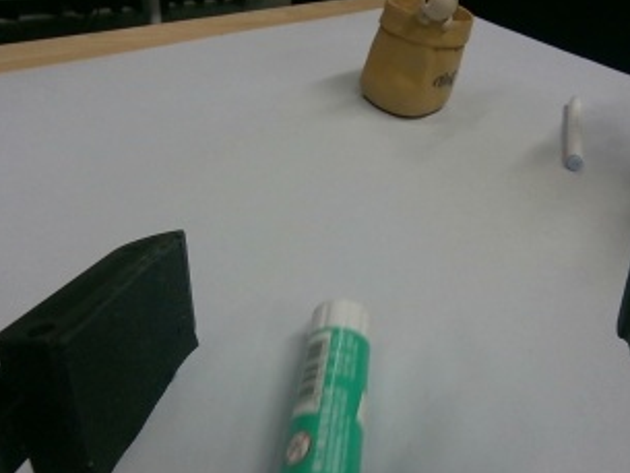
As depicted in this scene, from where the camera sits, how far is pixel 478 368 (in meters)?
0.191

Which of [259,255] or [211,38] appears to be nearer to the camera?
[259,255]

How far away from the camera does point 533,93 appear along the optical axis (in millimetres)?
448

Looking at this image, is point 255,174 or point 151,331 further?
point 255,174

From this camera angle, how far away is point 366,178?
0.960 ft

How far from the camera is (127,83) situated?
0.347 metres

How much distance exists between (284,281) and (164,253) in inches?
5.31

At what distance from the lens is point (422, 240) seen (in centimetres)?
25.1

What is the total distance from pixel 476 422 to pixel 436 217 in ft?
0.428

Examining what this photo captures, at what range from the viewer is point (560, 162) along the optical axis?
34.5cm

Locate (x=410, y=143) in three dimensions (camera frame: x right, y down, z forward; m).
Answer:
(0.073, -0.071, 0.335)

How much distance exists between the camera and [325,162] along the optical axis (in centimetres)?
30.0

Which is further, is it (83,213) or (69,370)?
(83,213)

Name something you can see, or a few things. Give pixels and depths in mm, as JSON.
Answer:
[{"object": "white chalk-like stick", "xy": [575, 133], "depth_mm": 364}]

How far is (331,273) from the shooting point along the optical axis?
8.86 inches

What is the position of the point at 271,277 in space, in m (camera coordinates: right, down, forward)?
(-0.020, 0.020, 0.218)

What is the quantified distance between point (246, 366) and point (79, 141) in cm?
18.8

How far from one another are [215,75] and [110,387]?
348mm
